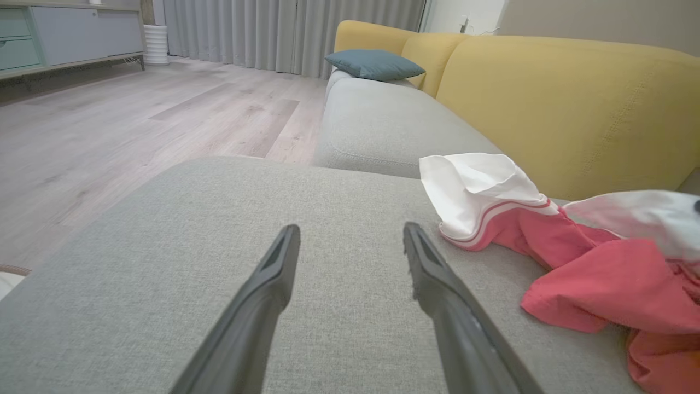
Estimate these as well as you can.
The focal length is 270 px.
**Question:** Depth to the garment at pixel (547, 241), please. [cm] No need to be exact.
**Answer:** 26 cm

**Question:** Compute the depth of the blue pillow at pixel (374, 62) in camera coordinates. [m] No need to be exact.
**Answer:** 1.57 m

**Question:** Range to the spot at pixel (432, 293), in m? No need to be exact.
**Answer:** 0.08 m

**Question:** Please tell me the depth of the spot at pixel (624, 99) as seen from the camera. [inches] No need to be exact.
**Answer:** 21 in

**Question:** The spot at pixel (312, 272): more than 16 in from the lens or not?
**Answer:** nope

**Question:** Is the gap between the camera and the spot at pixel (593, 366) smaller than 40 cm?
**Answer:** yep

